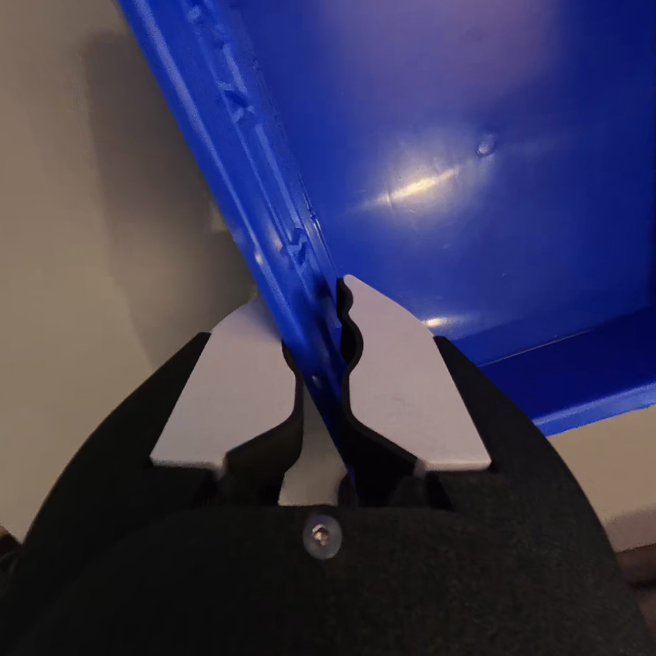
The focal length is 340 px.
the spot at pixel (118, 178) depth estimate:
0.16 m
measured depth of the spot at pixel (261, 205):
0.09 m
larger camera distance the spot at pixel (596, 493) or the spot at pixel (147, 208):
the spot at pixel (596, 493)
